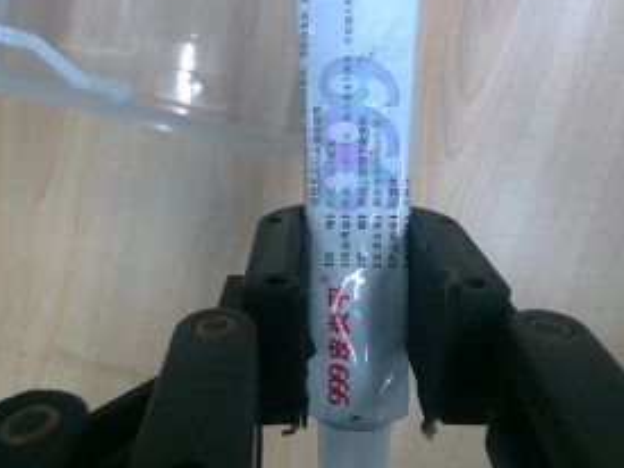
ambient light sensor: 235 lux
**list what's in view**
white tube, black gripper jaws, clear plastic container, wooden surface

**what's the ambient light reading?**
235 lux

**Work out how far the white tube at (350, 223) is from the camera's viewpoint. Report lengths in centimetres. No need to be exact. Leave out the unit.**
10

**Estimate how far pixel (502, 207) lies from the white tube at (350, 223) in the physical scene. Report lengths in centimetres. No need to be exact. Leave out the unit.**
19

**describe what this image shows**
A black two-jaw gripper holds a white tube with red lettering above a light wood surface, with a clear plastic container at the upper left.

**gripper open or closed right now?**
closed on an object

